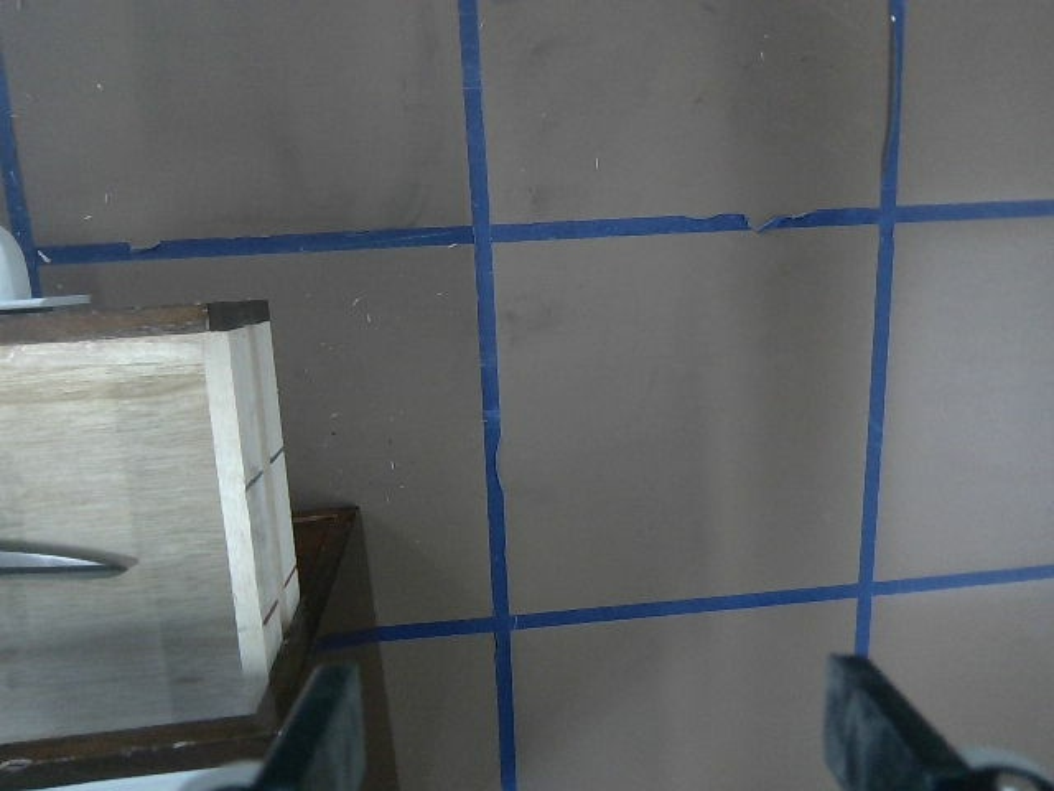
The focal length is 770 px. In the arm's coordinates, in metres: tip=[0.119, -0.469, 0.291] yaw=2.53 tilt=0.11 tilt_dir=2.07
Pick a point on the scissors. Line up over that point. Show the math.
Scissors: at (27, 559)
Going straight down, the gripper lands at: (503, 420)
Offset right in the picture ≈ -0.207 m
Offset up in the picture ≈ -0.028 m
Picture right, in the arm's axes = (cos(yaw), sin(yaw)) = (cos(2.53), sin(2.53)) = (-0.819, 0.574)
Picture up, in the arm's axes = (-sin(yaw), cos(yaw)) = (-0.574, -0.819)
Move = offset right × picture right + offset up × picture up = -0.207 × (-0.819, 0.574) + (-0.028) × (-0.574, -0.819) = (0.186, -0.096) m
Target = tip + move = (0.119, -0.469) + (0.186, -0.096) = (0.305, -0.565) m
Distance to move = √(0.186² + (-0.096)²) = 0.209 m
Lined up to begin with (within 0.02 m)? 0.209 ≥ 0.02, so no
